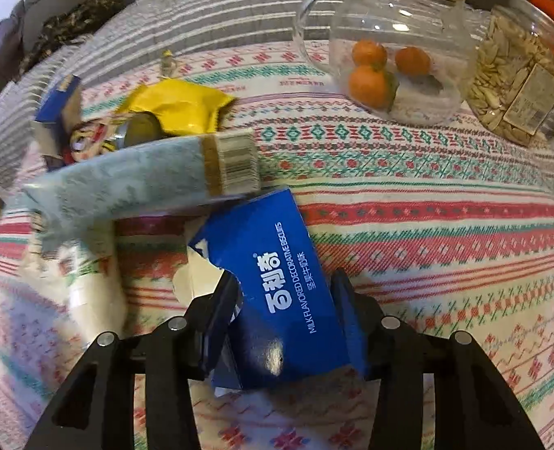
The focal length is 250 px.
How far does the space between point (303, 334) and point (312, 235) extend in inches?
2.29

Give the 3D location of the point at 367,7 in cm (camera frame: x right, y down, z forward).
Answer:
(6.3, -15.2, 11.8)

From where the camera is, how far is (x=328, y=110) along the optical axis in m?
0.184

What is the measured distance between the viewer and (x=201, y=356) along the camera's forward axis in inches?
2.67

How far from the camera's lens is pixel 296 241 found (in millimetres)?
117

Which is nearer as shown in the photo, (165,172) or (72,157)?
(165,172)

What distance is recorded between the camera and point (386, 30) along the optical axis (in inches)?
4.91

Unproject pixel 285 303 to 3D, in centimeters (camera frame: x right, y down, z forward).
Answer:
(0.4, 3.4, 10.5)

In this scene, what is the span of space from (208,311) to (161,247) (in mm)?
78

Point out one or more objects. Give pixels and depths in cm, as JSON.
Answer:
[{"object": "blue biscuit box", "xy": [273, 282], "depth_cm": 11.0}]

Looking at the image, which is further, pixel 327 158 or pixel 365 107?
pixel 365 107

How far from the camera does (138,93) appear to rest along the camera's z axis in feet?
0.685

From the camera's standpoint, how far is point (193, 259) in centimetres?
12.8

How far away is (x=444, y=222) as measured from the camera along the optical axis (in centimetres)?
13.5

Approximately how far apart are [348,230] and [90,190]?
0.437 ft

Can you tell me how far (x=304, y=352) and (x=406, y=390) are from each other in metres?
0.053

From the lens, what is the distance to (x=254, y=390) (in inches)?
4.14

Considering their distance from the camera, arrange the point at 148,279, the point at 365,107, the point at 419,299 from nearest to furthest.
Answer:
1. the point at 419,299
2. the point at 148,279
3. the point at 365,107
